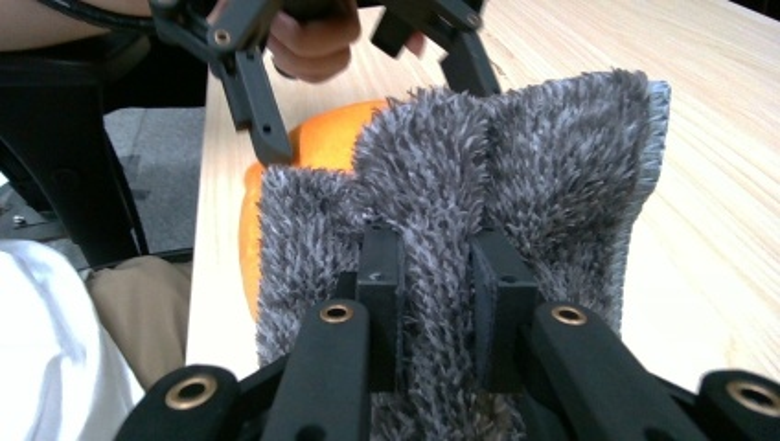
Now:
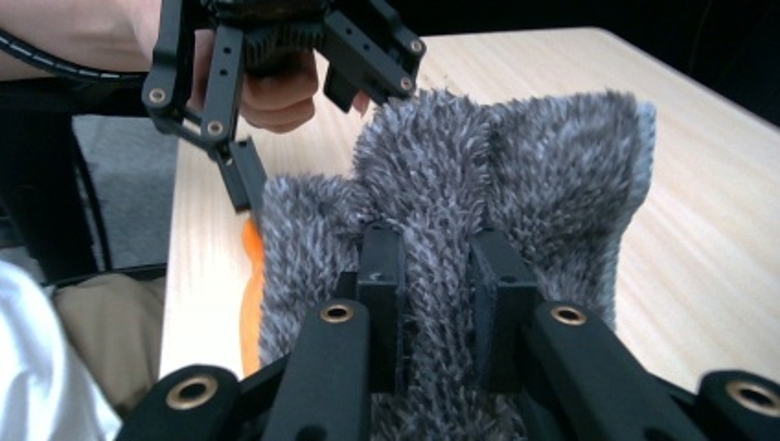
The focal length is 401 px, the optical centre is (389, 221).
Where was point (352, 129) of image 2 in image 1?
[388, 95]
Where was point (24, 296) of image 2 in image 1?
[59, 279]
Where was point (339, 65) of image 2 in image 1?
moved
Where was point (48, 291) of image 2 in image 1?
[84, 274]
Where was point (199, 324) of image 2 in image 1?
[228, 305]
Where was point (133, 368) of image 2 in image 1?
[167, 352]
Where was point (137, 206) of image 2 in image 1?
[178, 195]
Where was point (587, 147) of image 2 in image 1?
moved
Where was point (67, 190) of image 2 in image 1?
[102, 173]
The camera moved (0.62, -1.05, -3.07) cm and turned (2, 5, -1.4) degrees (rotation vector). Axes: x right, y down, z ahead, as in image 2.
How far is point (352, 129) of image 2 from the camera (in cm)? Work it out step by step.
Same point in image 1: (388, 95)
Lens distortion: small
Corrected for the turn = (388, 95) rotated by (-2, -5, 1.4) degrees = (356, 109)
Disparity in y = 109 − 129 = -20 px
Pixels from centre = 109 − 221 = -112 px
Depth = (focal length × move down − pixels from centre × move ahead) / disparity = (401 × (-1.05) − (-112) × (-3.07)) / (-20) = (-421.05 − 343.84) / (-20) = -764.89 / (-20) = 38.2 cm
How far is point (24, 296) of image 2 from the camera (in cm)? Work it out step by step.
Same point in image 1: (59, 279)
Lens distortion: small
Corrected for the turn = (59, 279) rotated by (-2, -5, 1.4) degrees = (-8, 289)
Disparity in x = -8 − 24 = -32 px
Pixels from centre = -8 − 389 = -397 px
Depth = (focal length × move right − pixels from centre × move ahead) / disparity = (401 × 0.62 − (-397) × (-3.07)) / (-32) = (248.62 − 1218.79) / (-32) = -970.17 / (-32) = 30.3 cm
